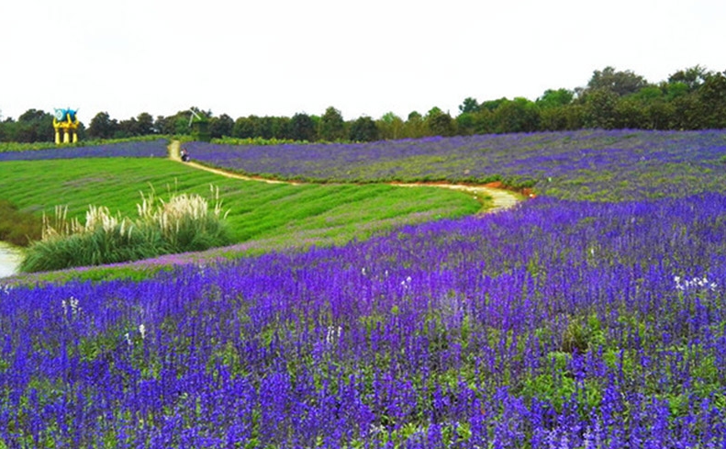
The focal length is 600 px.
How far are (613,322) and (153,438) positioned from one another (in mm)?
3617

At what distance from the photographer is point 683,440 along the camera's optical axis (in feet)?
9.66

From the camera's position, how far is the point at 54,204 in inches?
1255

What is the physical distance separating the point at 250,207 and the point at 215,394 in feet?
72.4

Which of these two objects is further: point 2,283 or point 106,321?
point 2,283

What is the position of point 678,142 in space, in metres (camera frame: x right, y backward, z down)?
(13.80, -26.01, -3.57)

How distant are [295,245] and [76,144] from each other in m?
67.0

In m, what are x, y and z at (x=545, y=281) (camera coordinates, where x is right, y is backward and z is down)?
(1.93, -6.28, 0.60)

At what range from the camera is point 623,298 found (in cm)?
539

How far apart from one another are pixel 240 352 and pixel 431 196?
605 inches

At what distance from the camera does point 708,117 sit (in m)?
41.8

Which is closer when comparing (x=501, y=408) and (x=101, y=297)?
(x=501, y=408)

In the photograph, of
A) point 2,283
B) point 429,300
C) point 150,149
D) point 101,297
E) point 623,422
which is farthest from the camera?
point 150,149

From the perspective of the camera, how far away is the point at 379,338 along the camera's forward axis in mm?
5046

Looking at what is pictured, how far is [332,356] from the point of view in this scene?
479cm

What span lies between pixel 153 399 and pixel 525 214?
9490 millimetres

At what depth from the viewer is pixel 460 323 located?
513 cm

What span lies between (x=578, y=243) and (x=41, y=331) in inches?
264

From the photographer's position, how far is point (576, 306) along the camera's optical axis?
5.45 metres

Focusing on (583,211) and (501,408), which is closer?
(501,408)

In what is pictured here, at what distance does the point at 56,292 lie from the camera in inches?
314

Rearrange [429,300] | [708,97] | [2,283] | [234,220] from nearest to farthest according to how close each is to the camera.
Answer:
1. [429,300]
2. [2,283]
3. [234,220]
4. [708,97]

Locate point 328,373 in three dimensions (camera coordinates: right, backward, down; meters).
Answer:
(-0.26, -4.45, 1.11)
